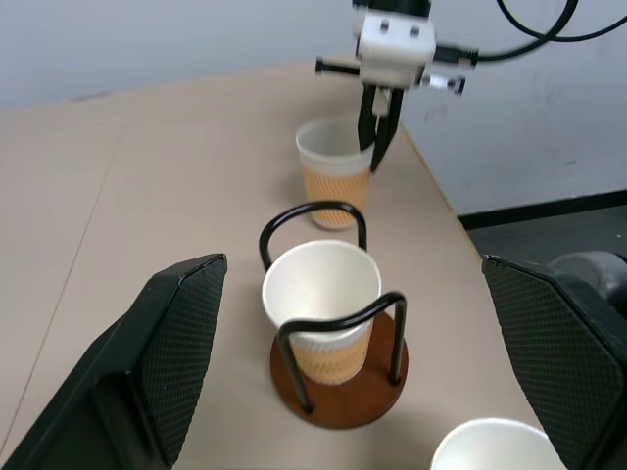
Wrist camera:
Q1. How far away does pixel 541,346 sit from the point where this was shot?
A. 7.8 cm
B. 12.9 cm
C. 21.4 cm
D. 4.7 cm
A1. A

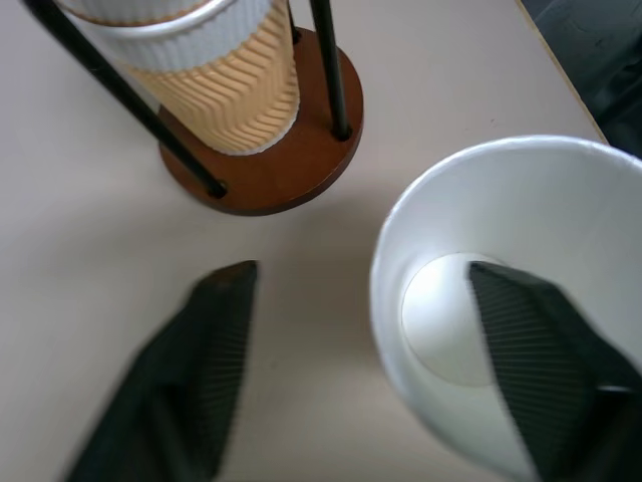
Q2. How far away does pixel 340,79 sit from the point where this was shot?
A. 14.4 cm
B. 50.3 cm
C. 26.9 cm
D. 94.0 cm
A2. A

